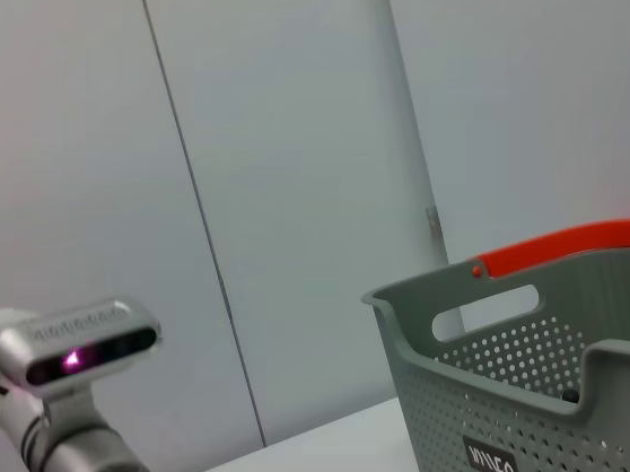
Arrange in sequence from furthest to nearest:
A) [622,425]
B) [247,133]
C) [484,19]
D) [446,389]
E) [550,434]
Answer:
[247,133] → [484,19] → [446,389] → [550,434] → [622,425]

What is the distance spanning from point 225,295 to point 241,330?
49mm

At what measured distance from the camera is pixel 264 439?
862 millimetres

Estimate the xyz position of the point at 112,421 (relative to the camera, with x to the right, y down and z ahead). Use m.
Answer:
(-0.239, 0.220, 0.806)

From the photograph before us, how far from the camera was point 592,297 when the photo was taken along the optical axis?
629mm

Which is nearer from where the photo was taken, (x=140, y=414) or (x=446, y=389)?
(x=446, y=389)

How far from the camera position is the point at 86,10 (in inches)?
31.16

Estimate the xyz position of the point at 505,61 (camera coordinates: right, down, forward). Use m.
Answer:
(0.201, -0.184, 0.731)

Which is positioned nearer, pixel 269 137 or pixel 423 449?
pixel 423 449

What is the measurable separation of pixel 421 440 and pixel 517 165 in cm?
35.7

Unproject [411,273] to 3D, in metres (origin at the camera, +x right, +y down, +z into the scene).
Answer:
(0.131, 0.051, 0.924)

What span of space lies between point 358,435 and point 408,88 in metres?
0.45

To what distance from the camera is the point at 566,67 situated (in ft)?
2.17

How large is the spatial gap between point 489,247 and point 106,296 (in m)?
0.46

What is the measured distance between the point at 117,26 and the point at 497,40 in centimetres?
42.8

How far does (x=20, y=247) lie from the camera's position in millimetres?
776

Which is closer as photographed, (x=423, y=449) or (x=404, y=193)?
(x=423, y=449)

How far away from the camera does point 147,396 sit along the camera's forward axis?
0.82 metres

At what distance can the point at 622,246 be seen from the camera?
0.61 metres

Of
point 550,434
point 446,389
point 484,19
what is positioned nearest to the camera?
point 550,434

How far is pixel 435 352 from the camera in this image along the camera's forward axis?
23.63 inches

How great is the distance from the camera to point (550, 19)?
664mm

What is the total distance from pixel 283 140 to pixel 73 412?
48.0 cm
